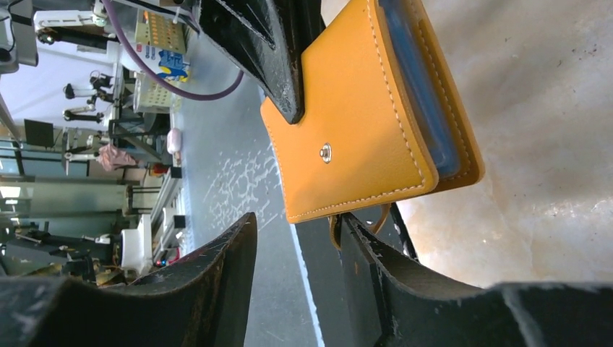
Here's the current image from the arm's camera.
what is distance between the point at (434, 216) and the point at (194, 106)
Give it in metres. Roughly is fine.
around 0.58 metres
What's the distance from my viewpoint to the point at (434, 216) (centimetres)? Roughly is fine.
around 20 centimetres
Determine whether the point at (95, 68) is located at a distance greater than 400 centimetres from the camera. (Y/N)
N
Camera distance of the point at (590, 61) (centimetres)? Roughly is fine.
around 14 centimetres
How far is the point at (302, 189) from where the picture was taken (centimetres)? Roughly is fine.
around 16 centimetres
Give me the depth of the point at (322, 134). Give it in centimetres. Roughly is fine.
around 14 centimetres
